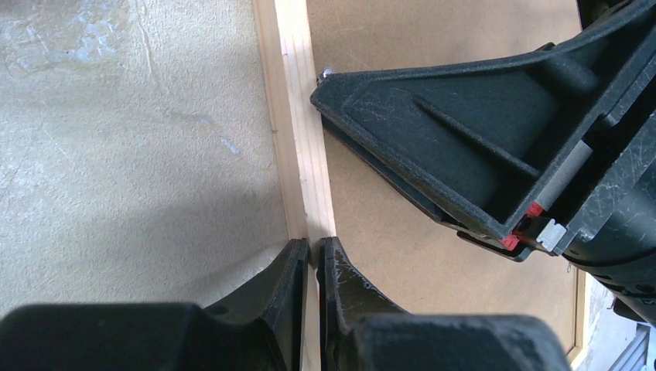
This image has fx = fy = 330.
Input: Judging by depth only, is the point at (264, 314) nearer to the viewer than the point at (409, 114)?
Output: yes
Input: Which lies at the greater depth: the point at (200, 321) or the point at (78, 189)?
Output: the point at (78, 189)
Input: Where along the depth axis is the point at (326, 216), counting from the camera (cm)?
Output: about 15.3 centimetres
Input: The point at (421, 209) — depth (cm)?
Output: about 15.7 centimetres
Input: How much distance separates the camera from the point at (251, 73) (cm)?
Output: about 14.3 centimetres
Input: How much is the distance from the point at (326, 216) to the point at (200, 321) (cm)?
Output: about 11.6 centimetres
